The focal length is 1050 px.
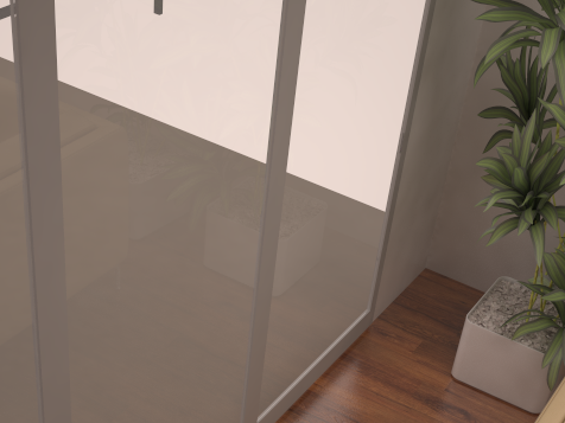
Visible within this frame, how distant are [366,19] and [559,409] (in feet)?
4.47

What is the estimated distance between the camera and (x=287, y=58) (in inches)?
120

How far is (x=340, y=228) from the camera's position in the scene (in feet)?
12.8

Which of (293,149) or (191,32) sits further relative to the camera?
(293,149)

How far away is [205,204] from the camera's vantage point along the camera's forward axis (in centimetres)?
294

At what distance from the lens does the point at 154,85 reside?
254 cm

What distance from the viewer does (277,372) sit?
3.87 meters

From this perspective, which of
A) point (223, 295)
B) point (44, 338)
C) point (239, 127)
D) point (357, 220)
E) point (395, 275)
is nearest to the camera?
point (44, 338)

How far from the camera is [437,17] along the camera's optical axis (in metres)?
4.02

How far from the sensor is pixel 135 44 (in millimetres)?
2417

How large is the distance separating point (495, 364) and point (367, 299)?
2.02ft

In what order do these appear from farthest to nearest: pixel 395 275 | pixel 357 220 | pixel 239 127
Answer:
pixel 395 275 → pixel 357 220 → pixel 239 127

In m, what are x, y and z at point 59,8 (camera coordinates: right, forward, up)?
(-0.43, 2.16, 0.39)

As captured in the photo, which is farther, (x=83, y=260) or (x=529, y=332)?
(x=529, y=332)

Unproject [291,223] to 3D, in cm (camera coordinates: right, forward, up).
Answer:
(3, 350, -4)

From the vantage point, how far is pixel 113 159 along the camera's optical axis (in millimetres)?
2485

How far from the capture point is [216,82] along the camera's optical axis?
109 inches

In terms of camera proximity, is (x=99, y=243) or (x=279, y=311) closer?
(x=99, y=243)

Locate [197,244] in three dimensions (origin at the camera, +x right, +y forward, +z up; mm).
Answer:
(-238, 2981, -95)

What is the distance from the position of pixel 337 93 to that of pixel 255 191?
19.2 inches

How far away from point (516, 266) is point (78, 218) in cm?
286

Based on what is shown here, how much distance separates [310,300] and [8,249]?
5.90 ft

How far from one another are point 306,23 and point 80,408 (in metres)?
1.26
